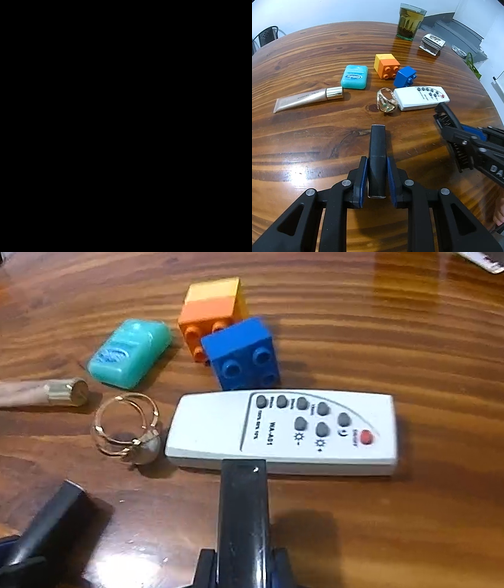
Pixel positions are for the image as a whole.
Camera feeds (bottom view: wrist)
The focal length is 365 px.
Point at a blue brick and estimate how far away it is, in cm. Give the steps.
Pixel: (242, 354)
Opposite edges: (213, 372), (274, 347)
Apparent size = sqrt((274 - 213)^2 + (372 - 347)^2) = 66 px
Real size ≈ 3.2 cm
Depth = focal length * real size / apparent size = 365 * 3.2 / 66 = 17.7 cm
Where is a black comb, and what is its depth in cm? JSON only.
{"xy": [242, 532], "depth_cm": 11.8}
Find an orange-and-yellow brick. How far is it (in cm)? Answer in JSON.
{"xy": [210, 309], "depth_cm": 18.5}
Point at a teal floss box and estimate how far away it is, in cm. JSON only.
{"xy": [130, 352], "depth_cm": 20.6}
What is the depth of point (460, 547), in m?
0.127
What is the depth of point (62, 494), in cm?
16.4
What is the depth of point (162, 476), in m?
0.177
